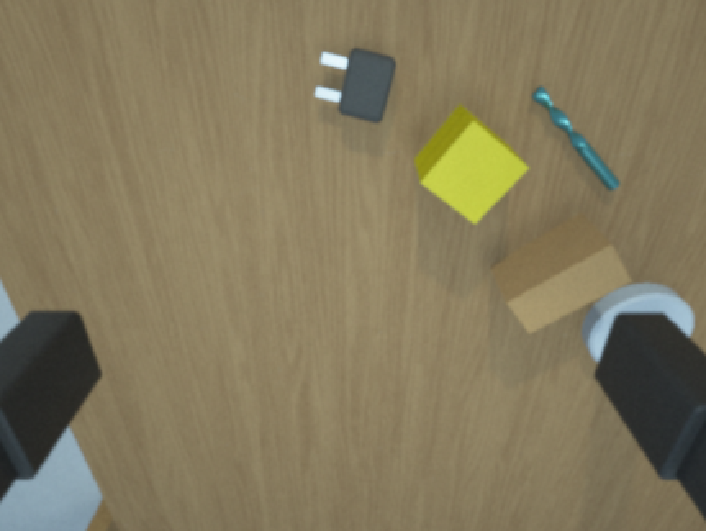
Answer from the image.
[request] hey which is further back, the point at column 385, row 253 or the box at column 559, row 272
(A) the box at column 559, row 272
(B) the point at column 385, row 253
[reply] (B)
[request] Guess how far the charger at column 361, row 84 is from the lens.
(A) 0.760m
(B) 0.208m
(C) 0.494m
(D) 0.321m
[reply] (D)
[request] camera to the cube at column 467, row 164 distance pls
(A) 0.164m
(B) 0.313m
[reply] (B)
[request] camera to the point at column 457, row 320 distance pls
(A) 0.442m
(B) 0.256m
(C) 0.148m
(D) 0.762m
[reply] (A)
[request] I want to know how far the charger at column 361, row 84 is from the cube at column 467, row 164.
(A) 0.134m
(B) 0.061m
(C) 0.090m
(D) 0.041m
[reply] (C)
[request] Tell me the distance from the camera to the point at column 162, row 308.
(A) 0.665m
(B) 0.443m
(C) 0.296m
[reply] (B)
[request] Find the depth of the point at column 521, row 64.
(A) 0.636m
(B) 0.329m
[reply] (B)
